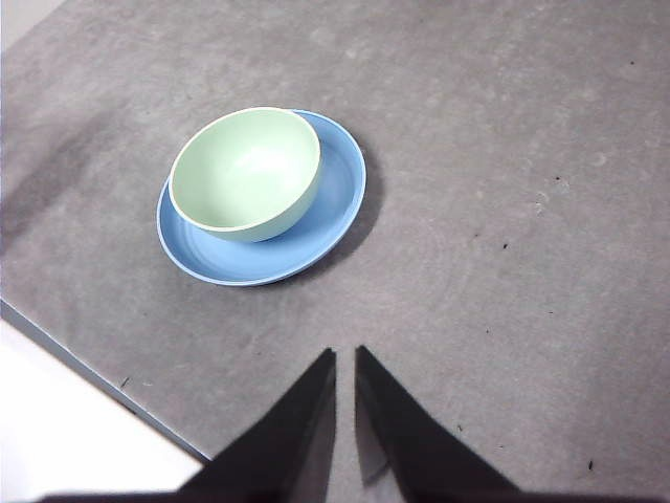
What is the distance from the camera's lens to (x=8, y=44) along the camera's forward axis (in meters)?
0.696

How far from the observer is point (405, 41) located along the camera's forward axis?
1.754 feet

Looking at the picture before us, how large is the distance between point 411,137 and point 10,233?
0.428 m

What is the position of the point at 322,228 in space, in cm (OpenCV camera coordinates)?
(-1.8, -1.9, 41.9)

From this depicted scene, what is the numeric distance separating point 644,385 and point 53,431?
43.9 centimetres

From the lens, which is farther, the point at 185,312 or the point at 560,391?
the point at 185,312

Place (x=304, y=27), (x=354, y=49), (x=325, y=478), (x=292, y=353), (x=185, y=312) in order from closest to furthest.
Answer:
(x=325, y=478), (x=292, y=353), (x=185, y=312), (x=354, y=49), (x=304, y=27)

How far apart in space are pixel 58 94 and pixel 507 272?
59.0cm

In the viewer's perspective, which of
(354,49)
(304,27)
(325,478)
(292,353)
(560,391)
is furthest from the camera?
(304,27)

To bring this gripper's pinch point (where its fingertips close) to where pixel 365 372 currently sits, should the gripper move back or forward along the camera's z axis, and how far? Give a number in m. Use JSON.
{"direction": "back", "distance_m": 0.018}

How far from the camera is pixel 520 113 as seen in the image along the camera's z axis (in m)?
0.450

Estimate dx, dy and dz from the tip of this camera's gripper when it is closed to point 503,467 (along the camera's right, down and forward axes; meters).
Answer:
(0.102, 0.111, 0.183)

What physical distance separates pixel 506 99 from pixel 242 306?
319 mm

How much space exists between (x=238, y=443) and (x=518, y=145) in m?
0.416

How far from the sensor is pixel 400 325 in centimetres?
36.5

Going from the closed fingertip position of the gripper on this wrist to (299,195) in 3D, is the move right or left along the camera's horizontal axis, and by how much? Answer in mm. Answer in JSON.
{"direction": "left", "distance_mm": 36}

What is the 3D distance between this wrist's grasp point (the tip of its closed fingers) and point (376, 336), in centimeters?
24.5

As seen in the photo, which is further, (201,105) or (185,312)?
(201,105)

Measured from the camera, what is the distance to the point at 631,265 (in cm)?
35.7

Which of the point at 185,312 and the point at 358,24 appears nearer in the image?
the point at 185,312

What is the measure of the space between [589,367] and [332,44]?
0.436 metres

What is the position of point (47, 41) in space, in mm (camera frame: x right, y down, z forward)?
(-428, -302, 683)

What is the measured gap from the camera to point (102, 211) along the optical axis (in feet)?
1.607

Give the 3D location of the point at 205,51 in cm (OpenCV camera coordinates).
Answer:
(-17.3, -24.9, 59.6)

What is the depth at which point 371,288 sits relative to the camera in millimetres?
386

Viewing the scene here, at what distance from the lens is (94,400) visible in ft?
1.263

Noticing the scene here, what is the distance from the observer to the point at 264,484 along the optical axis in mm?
67
